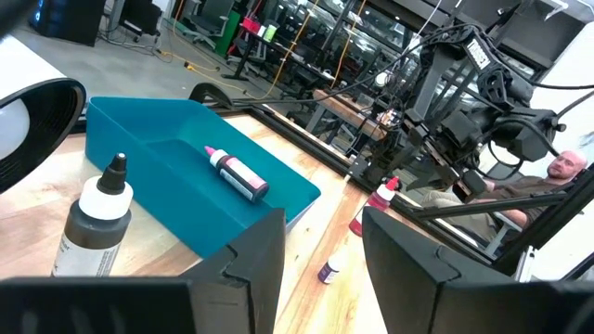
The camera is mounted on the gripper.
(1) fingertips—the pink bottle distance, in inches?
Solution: Estimated at 13 in.
